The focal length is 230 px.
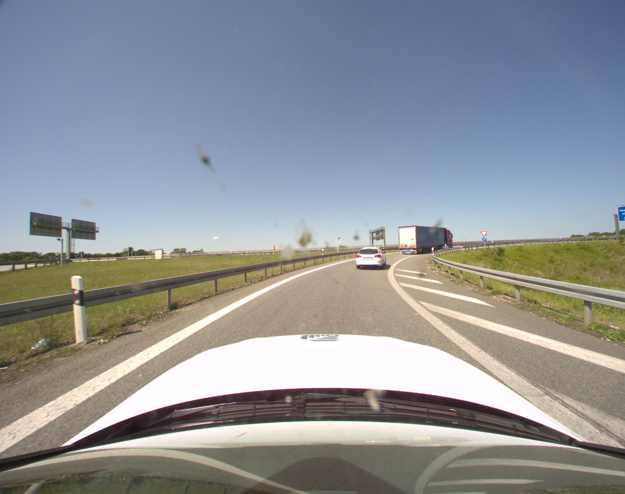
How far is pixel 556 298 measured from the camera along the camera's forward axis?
7.10 meters

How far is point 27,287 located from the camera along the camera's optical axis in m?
8.83

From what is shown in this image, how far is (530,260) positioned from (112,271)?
51.3 meters

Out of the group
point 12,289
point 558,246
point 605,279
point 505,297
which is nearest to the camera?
point 505,297

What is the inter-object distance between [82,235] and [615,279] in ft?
330

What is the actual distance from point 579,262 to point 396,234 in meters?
33.0

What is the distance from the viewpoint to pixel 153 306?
244 inches

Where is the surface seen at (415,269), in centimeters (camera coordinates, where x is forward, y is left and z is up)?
(1513, -640, -152)

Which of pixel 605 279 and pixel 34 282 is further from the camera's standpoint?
pixel 605 279

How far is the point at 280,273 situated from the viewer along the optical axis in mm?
13115

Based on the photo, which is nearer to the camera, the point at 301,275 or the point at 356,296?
the point at 356,296

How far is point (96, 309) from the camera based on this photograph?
6.08 m

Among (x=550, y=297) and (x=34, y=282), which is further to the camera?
(x=34, y=282)

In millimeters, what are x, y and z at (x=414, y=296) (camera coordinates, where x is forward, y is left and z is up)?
(7254, -3038, -1541)

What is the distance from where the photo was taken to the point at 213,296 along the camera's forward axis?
7199 millimetres

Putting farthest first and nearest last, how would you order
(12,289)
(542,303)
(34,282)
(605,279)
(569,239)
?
(569,239) > (605,279) > (34,282) > (12,289) > (542,303)

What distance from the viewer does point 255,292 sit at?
7.64 m

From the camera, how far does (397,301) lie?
6445mm

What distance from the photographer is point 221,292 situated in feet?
25.7

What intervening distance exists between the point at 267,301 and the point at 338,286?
10.7ft

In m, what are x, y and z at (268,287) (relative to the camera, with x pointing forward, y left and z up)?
(8.74, 1.83, -1.55)

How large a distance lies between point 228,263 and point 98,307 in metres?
16.6

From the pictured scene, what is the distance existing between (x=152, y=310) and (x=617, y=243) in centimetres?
7947
